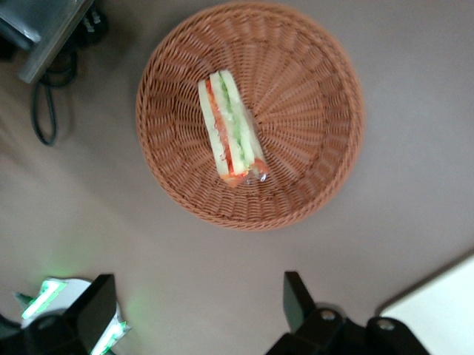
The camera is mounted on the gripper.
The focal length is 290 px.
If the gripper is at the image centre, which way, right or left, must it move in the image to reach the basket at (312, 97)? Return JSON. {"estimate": "right"}
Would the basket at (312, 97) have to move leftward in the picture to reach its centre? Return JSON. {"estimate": "yes"}
